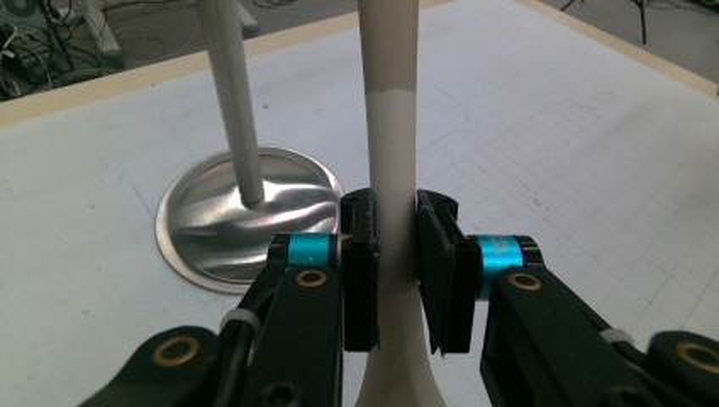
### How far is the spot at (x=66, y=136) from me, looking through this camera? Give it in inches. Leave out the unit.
12.9

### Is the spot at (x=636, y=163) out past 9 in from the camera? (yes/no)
yes

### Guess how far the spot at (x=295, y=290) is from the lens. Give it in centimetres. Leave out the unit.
6.6

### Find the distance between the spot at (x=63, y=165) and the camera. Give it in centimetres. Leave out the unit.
30.6

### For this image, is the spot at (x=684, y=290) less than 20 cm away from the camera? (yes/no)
no

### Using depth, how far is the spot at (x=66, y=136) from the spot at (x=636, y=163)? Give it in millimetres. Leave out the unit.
561

